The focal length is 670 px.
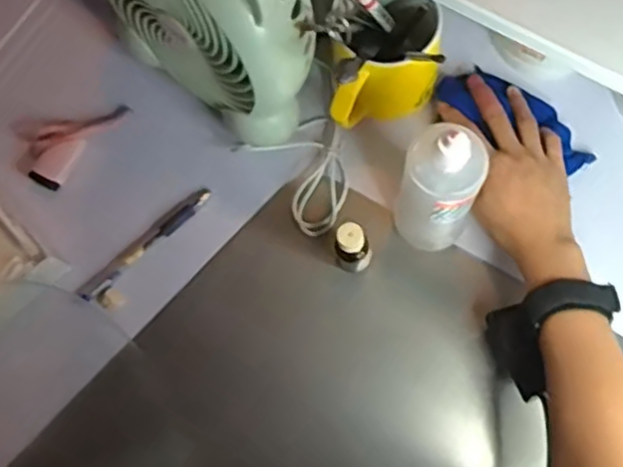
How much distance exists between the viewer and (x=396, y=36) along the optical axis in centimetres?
51.8

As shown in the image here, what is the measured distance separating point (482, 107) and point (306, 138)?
155 mm

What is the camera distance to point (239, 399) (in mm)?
529

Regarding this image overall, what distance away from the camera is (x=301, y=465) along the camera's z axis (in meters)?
0.52

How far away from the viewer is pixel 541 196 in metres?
0.49

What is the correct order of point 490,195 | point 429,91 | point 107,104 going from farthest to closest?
point 107,104 > point 429,91 > point 490,195

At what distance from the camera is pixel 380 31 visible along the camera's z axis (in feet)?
1.76

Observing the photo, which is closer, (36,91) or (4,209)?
(4,209)

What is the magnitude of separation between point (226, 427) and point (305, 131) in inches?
9.78

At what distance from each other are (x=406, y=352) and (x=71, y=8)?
0.45 meters

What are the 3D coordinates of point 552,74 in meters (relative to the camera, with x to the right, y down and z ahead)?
(0.213, -0.141, 0.560)

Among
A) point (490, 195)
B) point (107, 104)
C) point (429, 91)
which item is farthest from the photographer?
point (107, 104)

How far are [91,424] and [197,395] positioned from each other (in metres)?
0.08

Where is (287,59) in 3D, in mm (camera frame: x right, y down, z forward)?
(-15, -124, 472)

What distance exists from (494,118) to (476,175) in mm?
118

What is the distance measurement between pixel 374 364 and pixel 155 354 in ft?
0.56

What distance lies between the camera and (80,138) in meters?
0.60

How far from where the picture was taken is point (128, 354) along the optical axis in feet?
1.82

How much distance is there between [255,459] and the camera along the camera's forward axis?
1.708 feet

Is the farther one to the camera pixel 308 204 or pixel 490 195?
pixel 308 204

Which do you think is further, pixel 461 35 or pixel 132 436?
pixel 461 35

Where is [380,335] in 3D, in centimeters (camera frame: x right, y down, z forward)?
(5.7, 8.1, 53.9)

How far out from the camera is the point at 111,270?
572 mm
